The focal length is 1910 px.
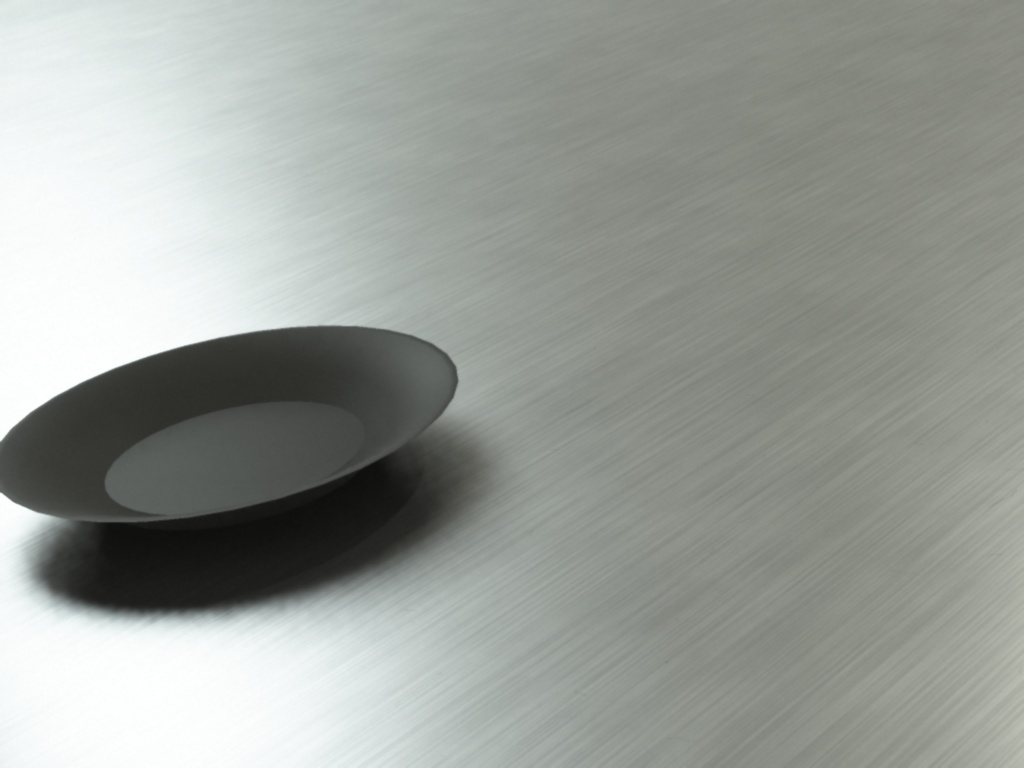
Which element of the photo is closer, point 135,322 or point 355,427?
point 355,427

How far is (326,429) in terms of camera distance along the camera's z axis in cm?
67.1

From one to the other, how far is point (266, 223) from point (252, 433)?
10.98 inches

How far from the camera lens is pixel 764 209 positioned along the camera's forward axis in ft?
2.757

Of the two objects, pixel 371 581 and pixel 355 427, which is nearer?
pixel 371 581

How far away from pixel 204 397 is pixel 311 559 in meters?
0.141

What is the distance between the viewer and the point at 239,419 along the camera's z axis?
692 mm

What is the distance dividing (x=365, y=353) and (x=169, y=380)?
0.247 ft

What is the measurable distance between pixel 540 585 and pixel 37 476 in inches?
7.68

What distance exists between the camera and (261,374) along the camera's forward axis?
2.342 ft

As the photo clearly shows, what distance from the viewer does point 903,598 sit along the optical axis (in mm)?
512

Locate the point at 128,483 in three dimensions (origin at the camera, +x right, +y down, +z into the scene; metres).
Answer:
(-0.131, 0.034, 0.653)

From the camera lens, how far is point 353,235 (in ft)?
2.944

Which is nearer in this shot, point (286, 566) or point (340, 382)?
point (286, 566)

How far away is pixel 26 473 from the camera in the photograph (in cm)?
64.4

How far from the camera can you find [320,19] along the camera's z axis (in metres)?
1.422

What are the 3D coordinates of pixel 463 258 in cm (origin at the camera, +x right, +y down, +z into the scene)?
(-2.1, -5.5, 84.0)
